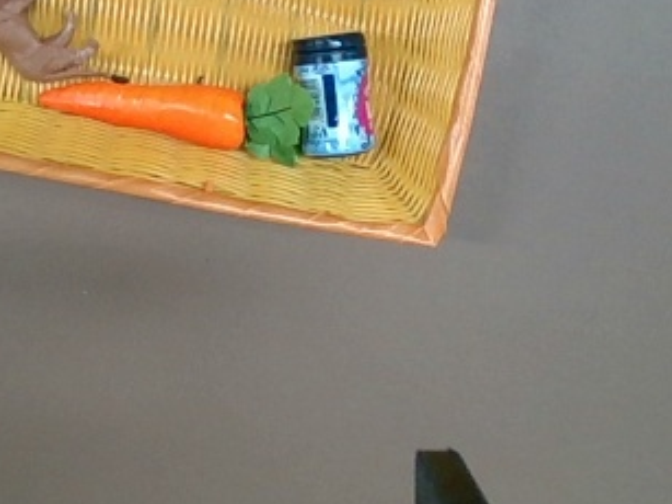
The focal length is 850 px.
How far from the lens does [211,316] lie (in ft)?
2.010

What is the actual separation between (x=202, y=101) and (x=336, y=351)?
0.207m

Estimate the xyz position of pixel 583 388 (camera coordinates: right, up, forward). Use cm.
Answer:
(17.7, -9.7, 65.8)

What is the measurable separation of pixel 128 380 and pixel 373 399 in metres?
0.179

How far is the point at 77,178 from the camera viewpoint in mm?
520

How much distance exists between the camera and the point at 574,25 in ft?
1.951

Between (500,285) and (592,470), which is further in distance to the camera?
(592,470)

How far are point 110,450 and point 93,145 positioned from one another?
9.16 inches

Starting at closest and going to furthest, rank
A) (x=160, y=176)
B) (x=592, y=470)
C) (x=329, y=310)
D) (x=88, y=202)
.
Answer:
(x=160, y=176)
(x=88, y=202)
(x=329, y=310)
(x=592, y=470)

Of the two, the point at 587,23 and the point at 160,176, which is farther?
the point at 587,23

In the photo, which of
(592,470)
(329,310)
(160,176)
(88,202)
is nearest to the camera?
(160,176)

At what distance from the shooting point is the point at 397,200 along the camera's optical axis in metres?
0.573

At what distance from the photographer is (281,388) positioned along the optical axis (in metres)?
0.632

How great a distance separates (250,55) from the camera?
57.2 centimetres

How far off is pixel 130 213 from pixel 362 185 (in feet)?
0.537

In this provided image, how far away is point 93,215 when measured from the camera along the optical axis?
1.921ft

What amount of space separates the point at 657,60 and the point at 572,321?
0.193m

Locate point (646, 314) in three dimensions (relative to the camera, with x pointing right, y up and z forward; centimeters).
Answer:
(22.1, -4.3, 65.0)

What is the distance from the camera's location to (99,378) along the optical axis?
61.3cm

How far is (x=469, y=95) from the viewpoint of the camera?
0.539 meters

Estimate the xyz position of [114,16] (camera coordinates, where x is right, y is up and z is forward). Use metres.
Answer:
(-0.151, 0.160, 0.554)

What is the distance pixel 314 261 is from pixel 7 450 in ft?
0.871
